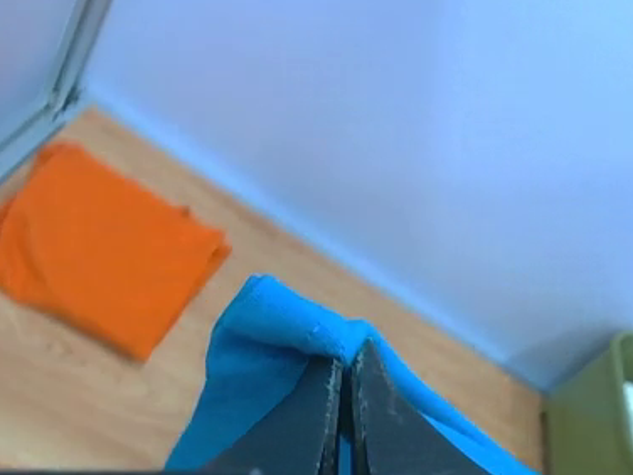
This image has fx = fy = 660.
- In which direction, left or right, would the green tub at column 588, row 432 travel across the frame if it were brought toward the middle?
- left
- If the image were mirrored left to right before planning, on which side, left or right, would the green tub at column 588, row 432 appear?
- left
